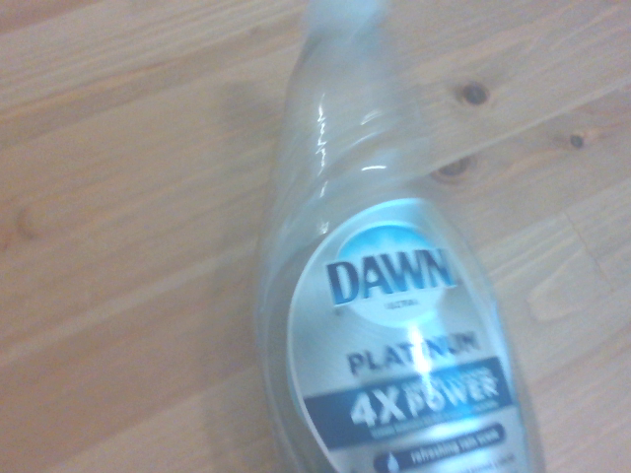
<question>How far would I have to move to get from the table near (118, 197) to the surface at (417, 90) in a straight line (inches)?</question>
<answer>~6.5 in</answer>
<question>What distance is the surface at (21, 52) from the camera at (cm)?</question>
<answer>The depth is 30.1 cm.</answer>
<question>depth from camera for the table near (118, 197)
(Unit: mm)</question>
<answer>That's 285 mm.</answer>
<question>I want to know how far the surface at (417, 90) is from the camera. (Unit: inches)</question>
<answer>That's 12.7 in.</answer>
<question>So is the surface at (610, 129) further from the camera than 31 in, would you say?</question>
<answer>No</answer>
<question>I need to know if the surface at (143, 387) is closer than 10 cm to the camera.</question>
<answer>No</answer>
